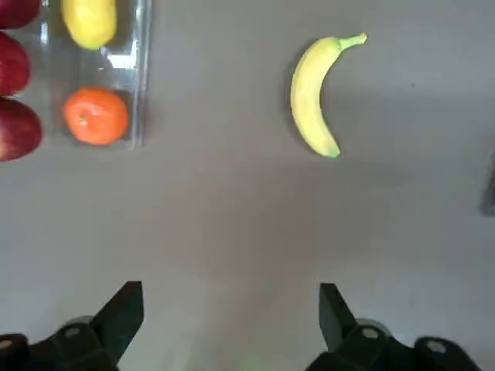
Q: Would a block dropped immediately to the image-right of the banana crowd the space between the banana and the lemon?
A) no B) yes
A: A
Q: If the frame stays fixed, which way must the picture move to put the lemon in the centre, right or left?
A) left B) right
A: B
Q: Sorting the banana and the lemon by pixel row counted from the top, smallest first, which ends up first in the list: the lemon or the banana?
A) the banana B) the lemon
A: B
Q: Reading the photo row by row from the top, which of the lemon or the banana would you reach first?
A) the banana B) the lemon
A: B
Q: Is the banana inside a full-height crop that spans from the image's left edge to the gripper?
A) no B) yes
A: A
